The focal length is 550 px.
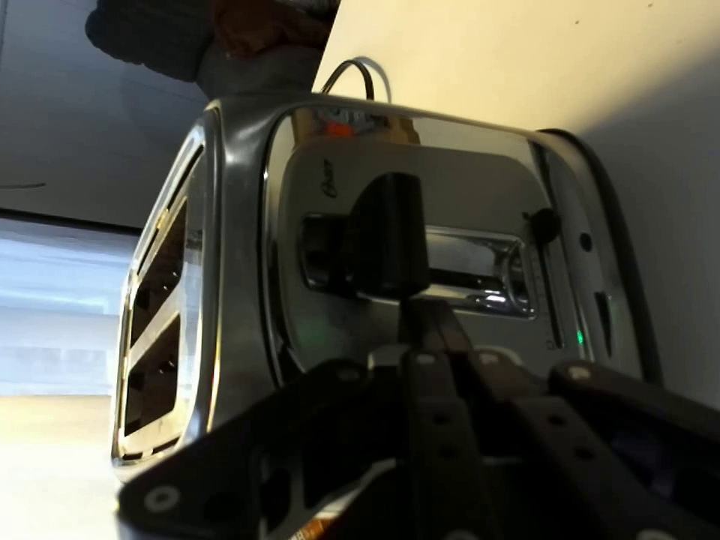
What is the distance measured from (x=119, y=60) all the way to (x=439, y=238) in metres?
1.796

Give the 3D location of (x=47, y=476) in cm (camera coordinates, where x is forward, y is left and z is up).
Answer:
(74.4, 43.7, -28.9)

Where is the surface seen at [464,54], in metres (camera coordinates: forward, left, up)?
(0.393, -0.073, 0.152)

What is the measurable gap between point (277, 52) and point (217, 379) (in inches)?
47.90

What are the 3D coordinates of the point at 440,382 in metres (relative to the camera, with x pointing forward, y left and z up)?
(0.118, -0.017, -0.024)

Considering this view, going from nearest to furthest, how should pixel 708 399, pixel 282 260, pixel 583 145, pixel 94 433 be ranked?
pixel 282 260, pixel 708 399, pixel 583 145, pixel 94 433

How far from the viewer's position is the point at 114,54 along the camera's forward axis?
1585mm

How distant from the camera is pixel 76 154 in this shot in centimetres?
176.1

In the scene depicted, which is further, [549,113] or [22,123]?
[22,123]

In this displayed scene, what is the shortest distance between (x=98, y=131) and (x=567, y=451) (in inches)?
76.95

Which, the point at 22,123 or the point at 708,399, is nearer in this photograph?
the point at 708,399

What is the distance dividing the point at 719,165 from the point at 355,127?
6.02 inches

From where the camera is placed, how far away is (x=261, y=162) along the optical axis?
0.196 m

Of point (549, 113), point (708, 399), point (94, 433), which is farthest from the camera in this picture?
point (94, 433)

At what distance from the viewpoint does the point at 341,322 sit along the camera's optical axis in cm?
18.0

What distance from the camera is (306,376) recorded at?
0.388 ft

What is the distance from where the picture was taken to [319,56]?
126.6cm

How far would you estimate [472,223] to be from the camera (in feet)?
0.707

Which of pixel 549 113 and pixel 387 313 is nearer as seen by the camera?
pixel 387 313

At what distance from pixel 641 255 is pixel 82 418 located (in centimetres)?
76.0

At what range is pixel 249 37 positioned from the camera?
4.197 ft

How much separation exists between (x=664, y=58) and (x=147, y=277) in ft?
0.939

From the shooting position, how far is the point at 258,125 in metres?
0.203
